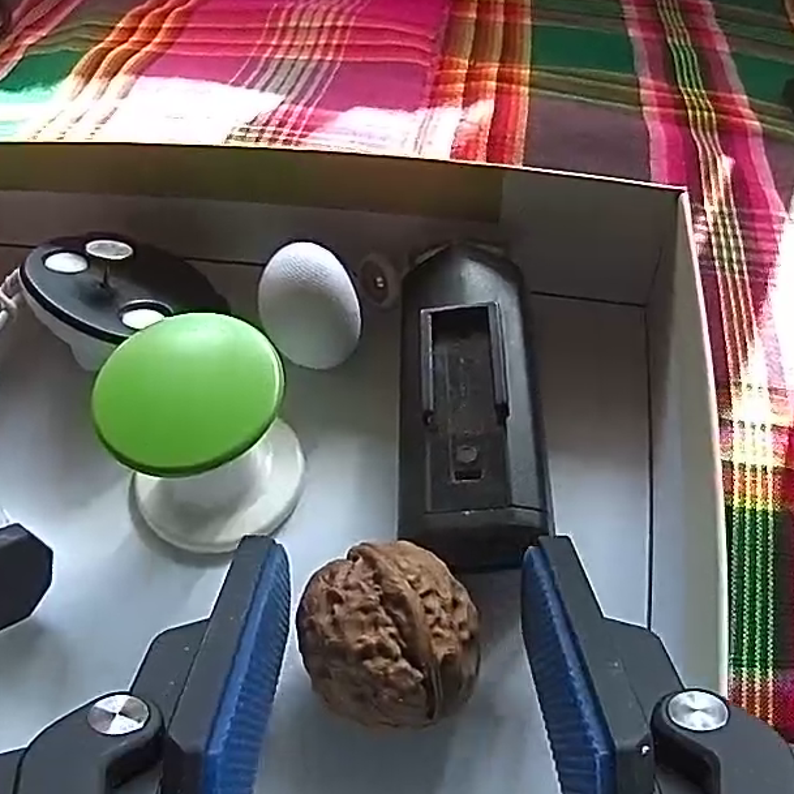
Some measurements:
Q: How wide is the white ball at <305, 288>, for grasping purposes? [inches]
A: Something like 0.8 inches.
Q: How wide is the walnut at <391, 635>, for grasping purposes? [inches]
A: Something like 1.1 inches.
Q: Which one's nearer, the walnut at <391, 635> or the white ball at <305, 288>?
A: That's the walnut.
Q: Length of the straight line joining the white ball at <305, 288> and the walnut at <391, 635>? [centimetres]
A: It comes to 7.1 centimetres.
